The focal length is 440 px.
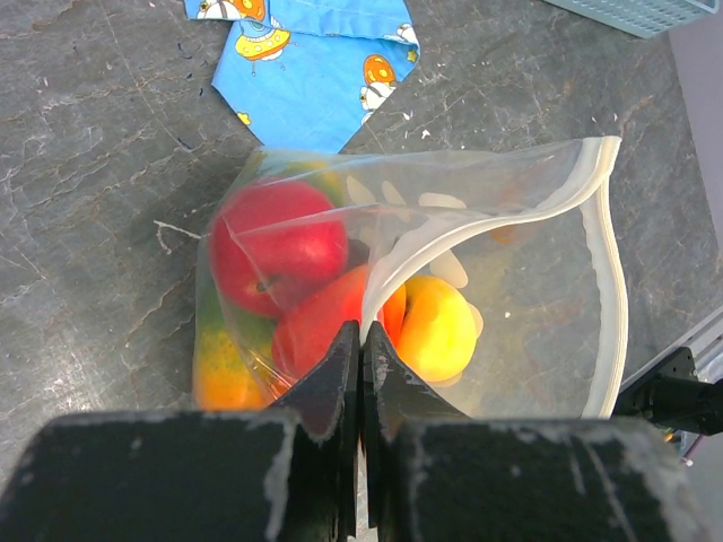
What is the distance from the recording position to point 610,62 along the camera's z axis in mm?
576

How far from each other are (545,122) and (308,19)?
29.3 centimetres

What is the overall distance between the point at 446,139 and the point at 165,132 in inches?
10.07

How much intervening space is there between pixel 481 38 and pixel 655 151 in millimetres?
331

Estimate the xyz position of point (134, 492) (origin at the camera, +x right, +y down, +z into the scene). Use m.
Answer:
(-0.016, 0.015, 0.030)

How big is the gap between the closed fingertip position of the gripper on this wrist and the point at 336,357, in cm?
4.2

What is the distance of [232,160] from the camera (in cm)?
33.6

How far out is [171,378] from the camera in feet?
1.008

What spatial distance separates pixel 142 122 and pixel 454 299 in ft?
0.809

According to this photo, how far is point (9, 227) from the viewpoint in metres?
0.269

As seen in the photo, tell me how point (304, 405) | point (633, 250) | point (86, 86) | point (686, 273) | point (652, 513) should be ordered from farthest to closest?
point (686, 273), point (633, 250), point (86, 86), point (304, 405), point (652, 513)

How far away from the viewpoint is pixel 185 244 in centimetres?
31.7

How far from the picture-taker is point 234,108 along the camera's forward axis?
0.335 metres

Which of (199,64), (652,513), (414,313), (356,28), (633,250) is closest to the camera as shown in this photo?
(652,513)

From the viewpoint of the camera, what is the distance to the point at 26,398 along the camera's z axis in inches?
10.57

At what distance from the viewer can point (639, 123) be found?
23.64 inches

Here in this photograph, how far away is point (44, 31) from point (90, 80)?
0.123ft

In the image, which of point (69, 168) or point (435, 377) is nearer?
point (435, 377)

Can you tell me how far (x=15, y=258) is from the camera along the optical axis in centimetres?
27.0

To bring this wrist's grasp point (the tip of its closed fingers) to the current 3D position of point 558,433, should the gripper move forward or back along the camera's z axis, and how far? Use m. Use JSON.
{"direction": "back", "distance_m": 0.116}

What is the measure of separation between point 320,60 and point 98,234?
222 millimetres

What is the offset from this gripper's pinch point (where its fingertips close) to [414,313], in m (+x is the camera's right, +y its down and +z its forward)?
(0.028, 0.005, 0.097)

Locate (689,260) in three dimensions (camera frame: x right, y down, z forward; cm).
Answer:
(47.3, -1.5, 64.3)

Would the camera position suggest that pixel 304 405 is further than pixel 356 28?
No

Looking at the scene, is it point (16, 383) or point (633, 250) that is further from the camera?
point (633, 250)

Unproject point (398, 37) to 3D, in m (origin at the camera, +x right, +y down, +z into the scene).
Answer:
(0.026, -0.206, 0.388)

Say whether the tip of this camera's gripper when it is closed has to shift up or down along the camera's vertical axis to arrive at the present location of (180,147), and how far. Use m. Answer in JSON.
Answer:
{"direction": "up", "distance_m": 0.108}
